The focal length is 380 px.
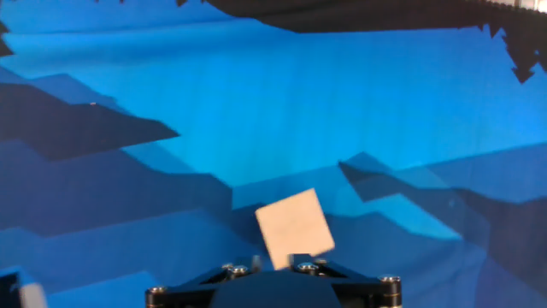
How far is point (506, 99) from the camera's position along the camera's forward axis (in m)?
0.44

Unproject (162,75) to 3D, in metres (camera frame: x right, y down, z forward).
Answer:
(-0.133, -0.098, 0.451)

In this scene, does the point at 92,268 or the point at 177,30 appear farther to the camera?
the point at 177,30

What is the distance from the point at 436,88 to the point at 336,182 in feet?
0.52

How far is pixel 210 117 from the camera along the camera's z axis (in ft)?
1.46

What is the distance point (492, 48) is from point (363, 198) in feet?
0.76

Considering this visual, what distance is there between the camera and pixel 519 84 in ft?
1.45

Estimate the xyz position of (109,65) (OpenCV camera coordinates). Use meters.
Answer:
(-0.195, -0.110, 0.453)

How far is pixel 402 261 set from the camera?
42.1cm

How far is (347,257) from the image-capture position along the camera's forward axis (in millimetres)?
422

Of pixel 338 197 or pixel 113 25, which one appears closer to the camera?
pixel 338 197

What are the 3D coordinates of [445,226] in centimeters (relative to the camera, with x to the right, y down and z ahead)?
(18.5, 7.3, 42.5)

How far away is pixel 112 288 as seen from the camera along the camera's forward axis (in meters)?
0.42

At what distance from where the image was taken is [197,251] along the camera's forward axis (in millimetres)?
424

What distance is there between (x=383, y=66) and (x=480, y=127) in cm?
12.9

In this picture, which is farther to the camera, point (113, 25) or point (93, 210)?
point (113, 25)

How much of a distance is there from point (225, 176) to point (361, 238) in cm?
16.6

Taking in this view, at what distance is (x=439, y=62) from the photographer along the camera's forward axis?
0.45m

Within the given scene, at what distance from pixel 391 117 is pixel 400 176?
0.07 m

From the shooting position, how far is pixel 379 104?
44.4cm

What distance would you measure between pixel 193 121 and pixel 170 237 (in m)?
0.13
